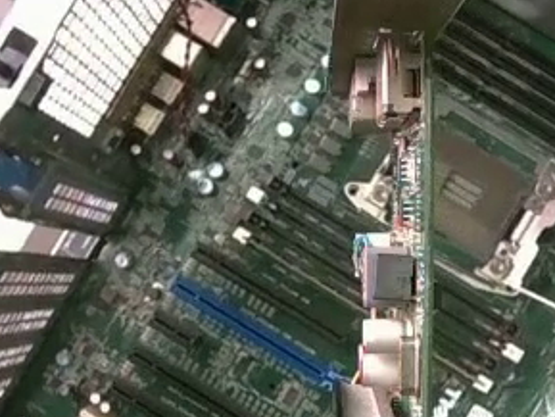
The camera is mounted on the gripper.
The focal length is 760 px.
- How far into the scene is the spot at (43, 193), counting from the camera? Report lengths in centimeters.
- around 29.7 cm
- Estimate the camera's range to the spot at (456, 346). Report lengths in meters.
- around 0.374 m
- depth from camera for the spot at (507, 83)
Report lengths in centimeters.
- around 38.5 cm
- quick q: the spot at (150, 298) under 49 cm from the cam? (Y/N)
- Y
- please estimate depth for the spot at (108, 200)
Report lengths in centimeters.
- around 37.0 cm
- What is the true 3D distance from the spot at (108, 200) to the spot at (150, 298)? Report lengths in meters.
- around 0.056 m
